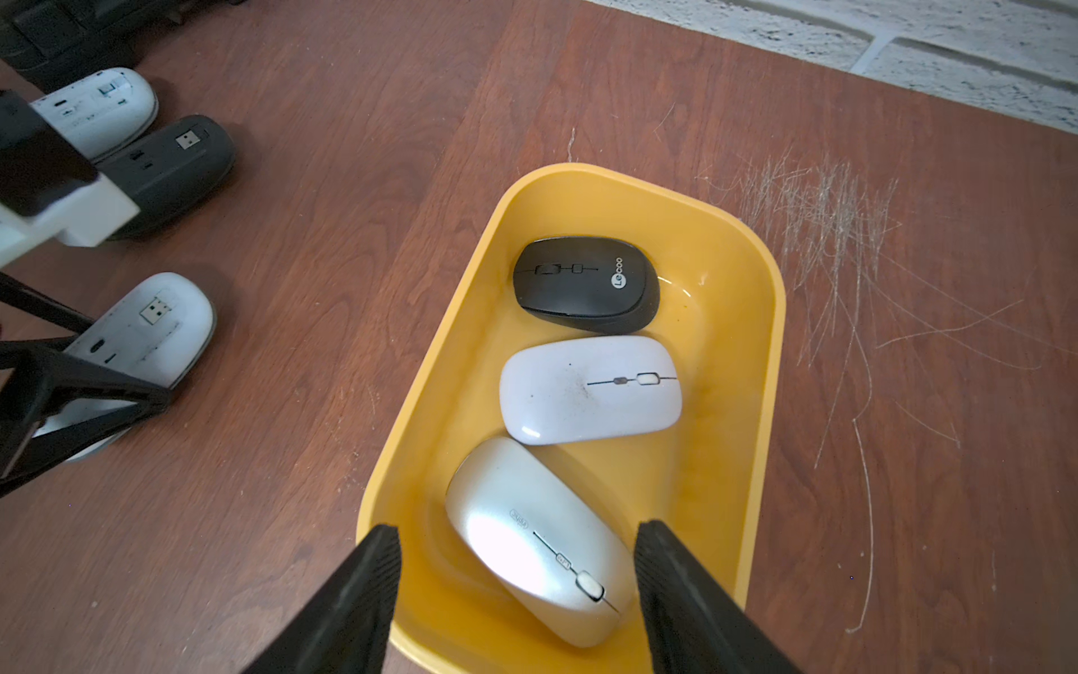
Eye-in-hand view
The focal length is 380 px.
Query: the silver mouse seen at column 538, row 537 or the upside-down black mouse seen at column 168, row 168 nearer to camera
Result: The silver mouse
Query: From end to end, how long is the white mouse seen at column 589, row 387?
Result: 10.9 centimetres
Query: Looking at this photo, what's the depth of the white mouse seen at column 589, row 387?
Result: 22.3 centimetres
